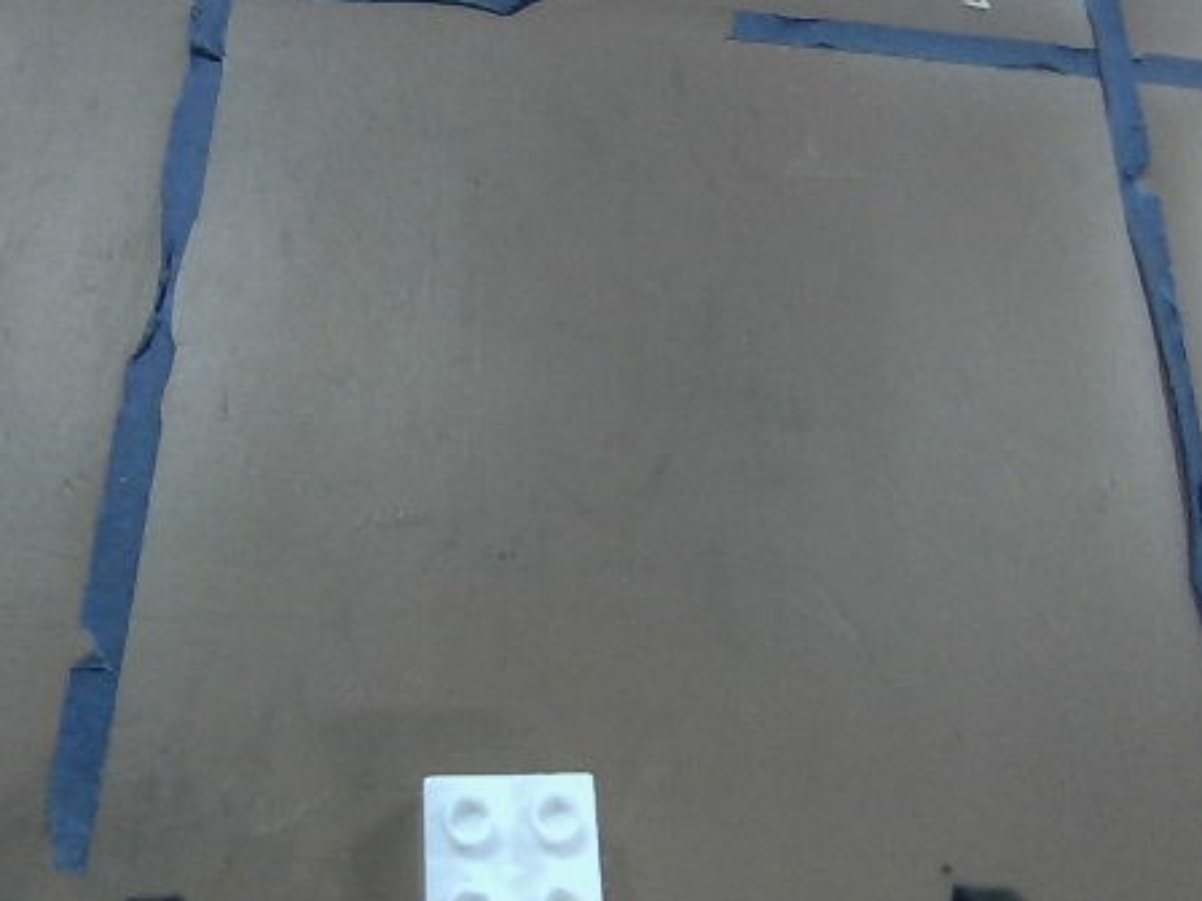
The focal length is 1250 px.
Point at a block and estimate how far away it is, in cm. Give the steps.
Position in the image: (508, 837)
Opposite edges: (424, 869), (598, 865)
Apparent size = √((598 - 424)² + (869 - 865)²) = 174 px
Actual size ≈ 3.1 cm
Distance = focal length · actual size / apparent size = 1250 · 3.1 / 174 = 22.3 cm
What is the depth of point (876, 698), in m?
0.26
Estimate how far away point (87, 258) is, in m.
0.29
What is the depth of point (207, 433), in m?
0.27
